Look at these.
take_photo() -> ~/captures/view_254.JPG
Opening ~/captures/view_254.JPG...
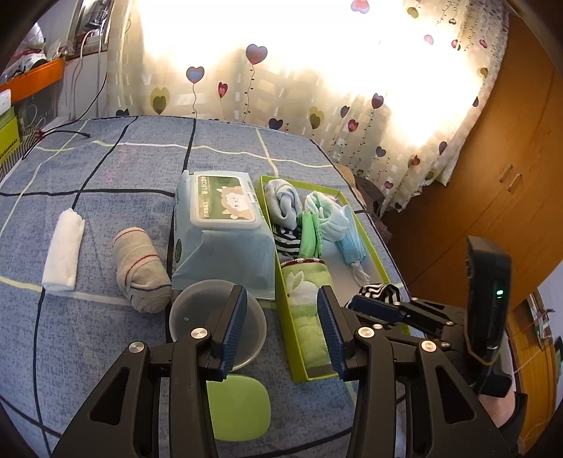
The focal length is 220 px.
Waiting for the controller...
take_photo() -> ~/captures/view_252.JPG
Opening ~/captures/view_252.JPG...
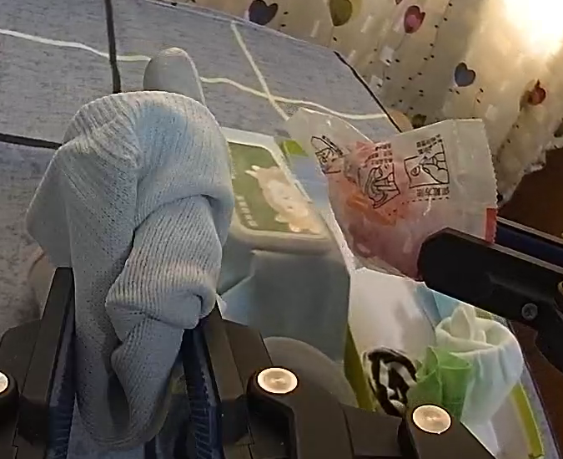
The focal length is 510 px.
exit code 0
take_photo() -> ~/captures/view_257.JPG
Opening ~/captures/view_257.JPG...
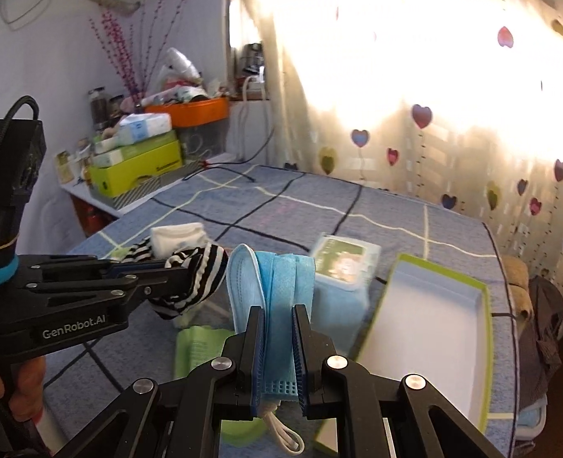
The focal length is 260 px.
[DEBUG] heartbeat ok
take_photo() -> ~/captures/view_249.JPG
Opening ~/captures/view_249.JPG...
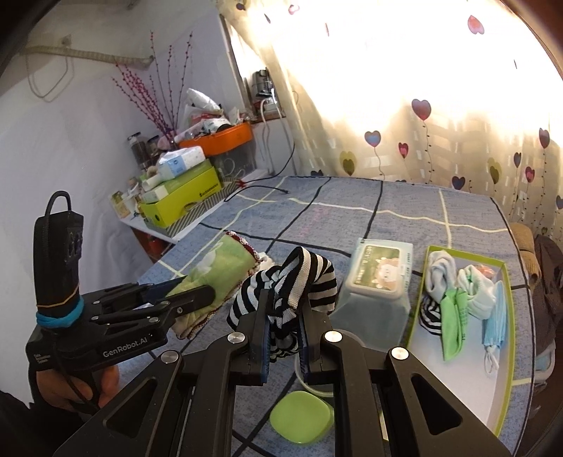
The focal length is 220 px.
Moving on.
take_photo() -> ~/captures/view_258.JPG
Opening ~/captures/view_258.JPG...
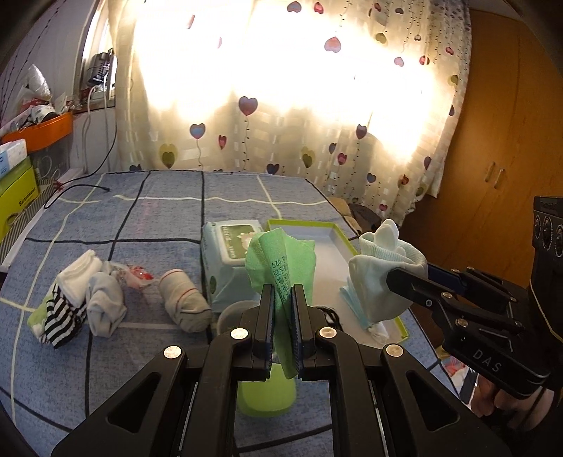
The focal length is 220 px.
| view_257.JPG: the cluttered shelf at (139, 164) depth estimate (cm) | 62.6 |
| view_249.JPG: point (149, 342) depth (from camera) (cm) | 10.8 |
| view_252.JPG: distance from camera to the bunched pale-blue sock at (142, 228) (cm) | 10.0 |
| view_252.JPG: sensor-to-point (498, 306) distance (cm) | 13.5 |
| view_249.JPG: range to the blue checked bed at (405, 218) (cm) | 39.4 |
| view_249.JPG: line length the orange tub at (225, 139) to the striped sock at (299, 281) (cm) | 71.9 |
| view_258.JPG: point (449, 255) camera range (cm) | 76.7 |
